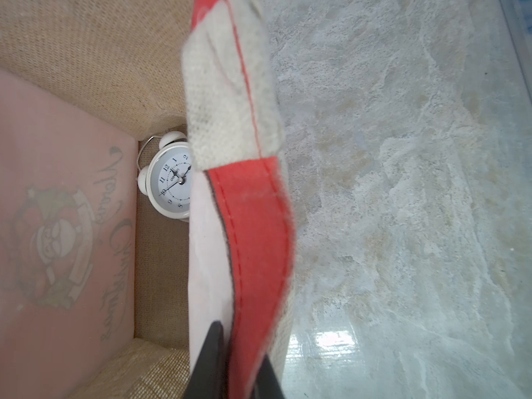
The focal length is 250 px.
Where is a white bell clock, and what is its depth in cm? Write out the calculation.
Position in the image: (165, 177)
Edge pixels: (162, 214), (167, 133)
Size in pixels = sqrt((167 - 162)^2 + (214 - 133)^2) = 81 px
True size ≈ 8.6 cm
Distance from the camera = focal length * true size / size in pixels = 250 * 8.6 / 81 = 26.5 cm
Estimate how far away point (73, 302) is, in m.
0.228
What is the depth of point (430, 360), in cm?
25.9
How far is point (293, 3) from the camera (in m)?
0.320
